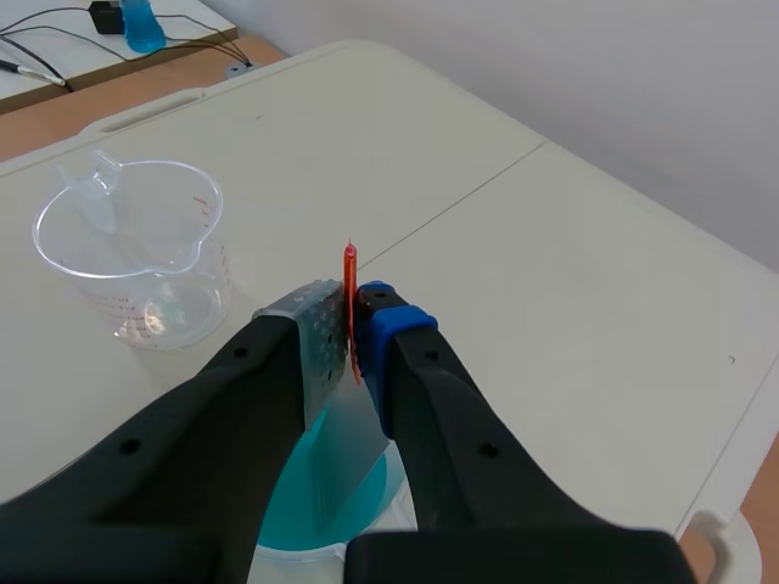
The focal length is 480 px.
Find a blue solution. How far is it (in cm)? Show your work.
Position in the image: (144, 35)
Opposite edges: (125, 28), (158, 23)
Span in pixels = √((158 - 125)² + (28 - 23)²) = 33 px
Physical span ≈ 5.9 cm
Depth = focal length · physical span / span in pixels = 480 · 5.9 / 33 = 85.8 cm
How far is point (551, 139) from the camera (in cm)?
63.6
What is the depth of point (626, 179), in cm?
59.4
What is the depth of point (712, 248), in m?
0.41
